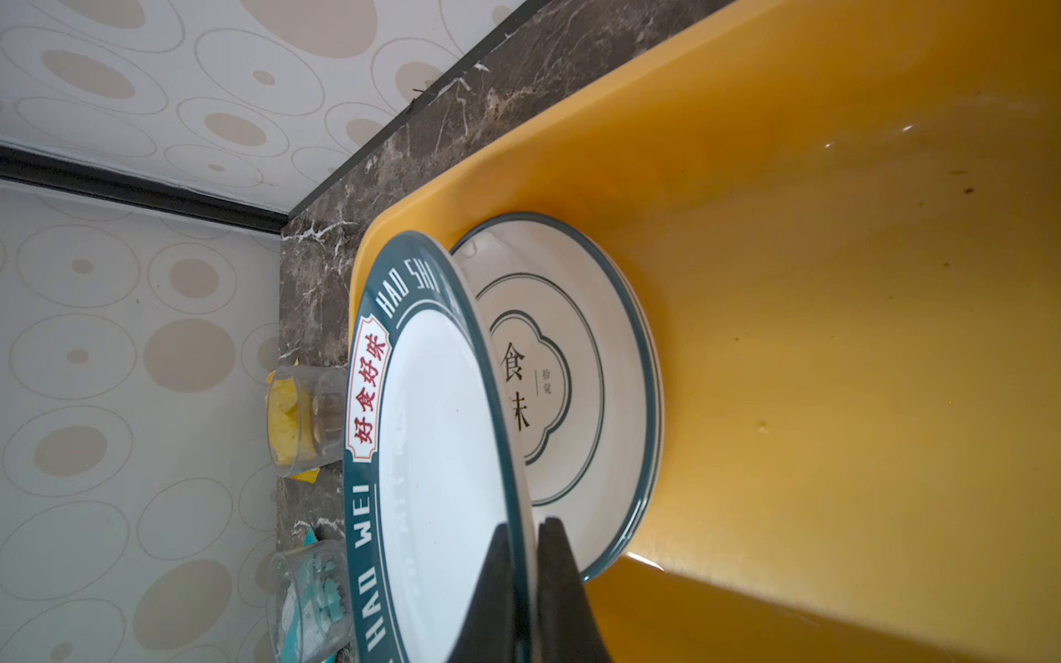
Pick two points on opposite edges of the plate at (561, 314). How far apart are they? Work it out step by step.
Physical size: about 16.0 cm
Opposite edges: (526, 213), (628, 541)
Apparent size = sqrt((628 - 526)^2 + (541 - 213)^2) = 343 px
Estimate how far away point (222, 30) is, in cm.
31.7
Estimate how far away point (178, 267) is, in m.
0.56
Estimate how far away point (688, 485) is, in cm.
17.6
